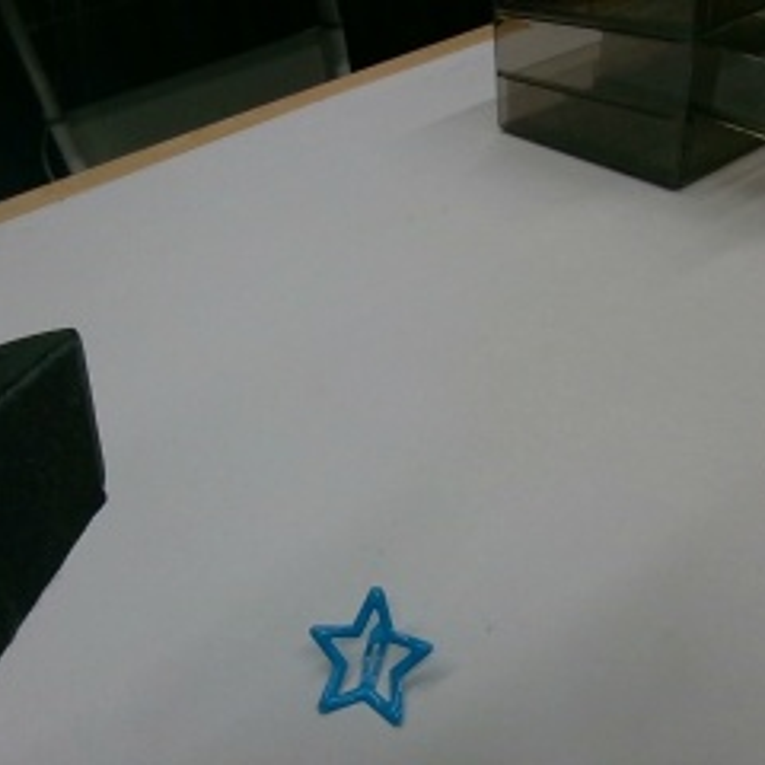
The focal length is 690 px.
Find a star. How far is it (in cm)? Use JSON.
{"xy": [380, 635], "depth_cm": 18.1}
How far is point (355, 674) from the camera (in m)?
0.177
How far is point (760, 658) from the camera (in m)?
0.164
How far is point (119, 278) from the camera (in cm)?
36.7
